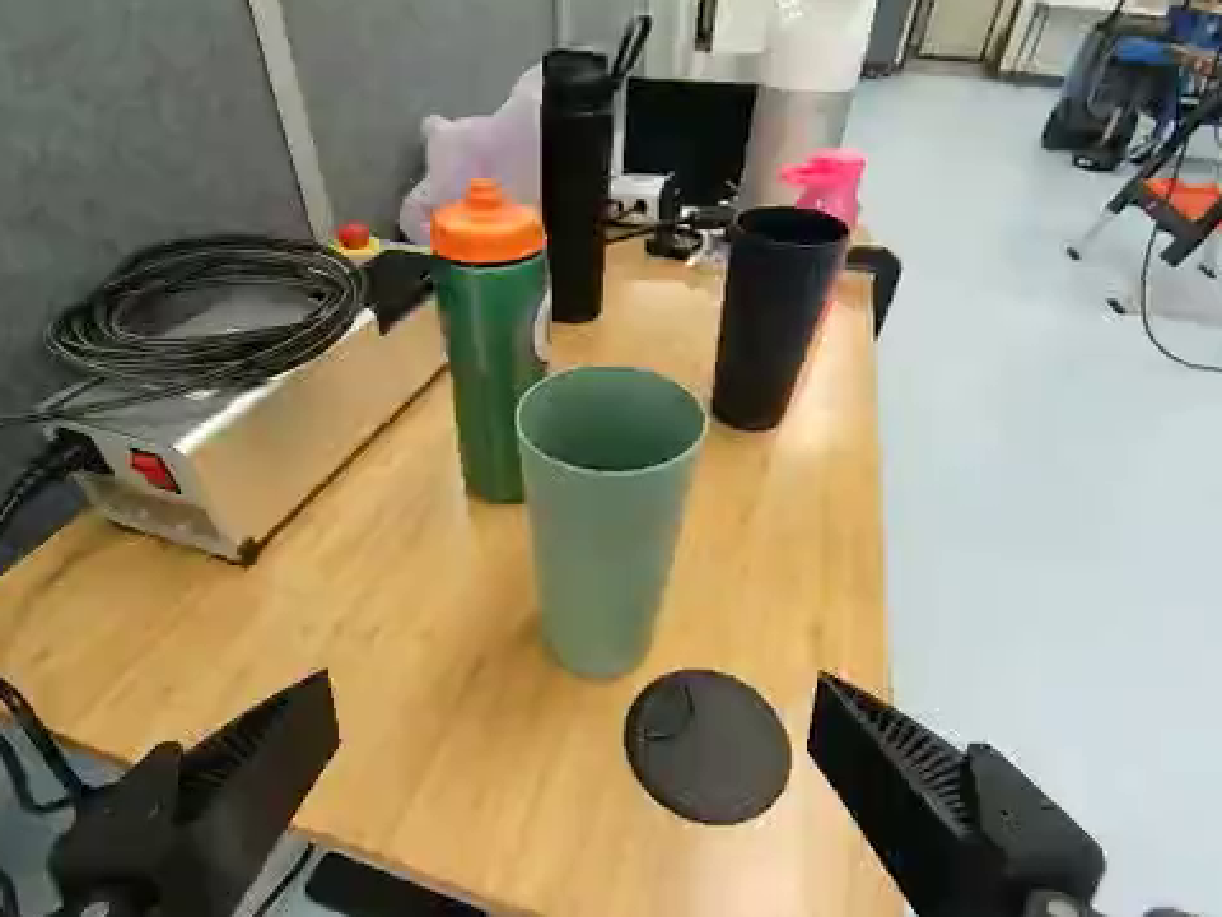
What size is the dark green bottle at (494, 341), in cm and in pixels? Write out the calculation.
True span ~ 21.2 cm
Edges: (485, 181), (504, 499)
Apparent span = sqrt((504 - 485)**2 + (499 - 181)**2) = 319 px
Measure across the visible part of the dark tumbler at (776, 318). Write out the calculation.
True span ~ 7.4 cm
Edges: (724, 301), (813, 331)
Apparent span = sqrt((813 - 724)**2 + (331 - 301)**2) = 94 px
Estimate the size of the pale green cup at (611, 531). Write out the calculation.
True span ~ 17.4 cm
Edges: (611, 368), (611, 676)
Apparent span = 676 - 368 = 308 px
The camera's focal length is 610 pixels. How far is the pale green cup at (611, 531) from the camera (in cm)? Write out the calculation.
Depth = focal length * true span / apparent span = 610 * 17.4 / 308 = 34.5 cm
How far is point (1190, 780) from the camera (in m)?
1.051
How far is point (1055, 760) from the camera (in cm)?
107.8
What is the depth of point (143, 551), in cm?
44.1
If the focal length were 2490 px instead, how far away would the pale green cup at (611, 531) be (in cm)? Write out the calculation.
Depth = focal length * true span / apparent span = 2490 * 17.4 / 308 = 140.7 cm
